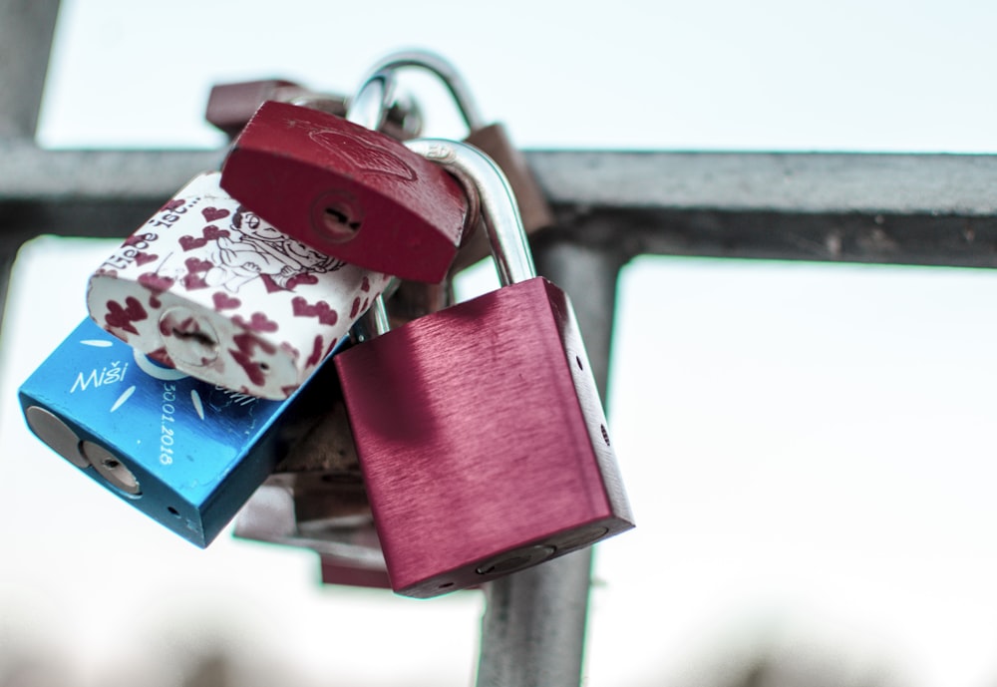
- Width across the lock keyhole @ (x=188, y=336), please. Use a full sentence.
- The width of the lock keyhole @ (x=188, y=336) is 0.4 inches.
- The padlock @ (x=481, y=423), length end to end? Use a full sentence.
- The real-world length of the padlock @ (x=481, y=423) comes to approximately 2.6 inches.
- depth of the padlock @ (x=481, y=423)
Use a full sentence.
- From where the picture was taken, the padlock @ (x=481, y=423) is about 8.1 inches away.
- Which lies at a shorter distance from the camera: the silver metal loop @ (x=489, y=202) or the heart-patterned padlock @ (x=227, y=294)? Use a full sentence.
- Between the silver metal loop @ (x=489, y=202) and the heart-patterned padlock @ (x=227, y=294), the one more in the foreground is the heart-patterned padlock.
- Looking at the heart-patterned padlock @ (x=227, y=294), how wide is it? Use a full sentence.
- For the heart-patterned padlock @ (x=227, y=294), the width is 1.6 inches.
- How much is the width of the padlock @ (x=481, y=423)? Use a full sentence.
- In reality, the padlock @ (x=481, y=423) is 1.5 inches wide.
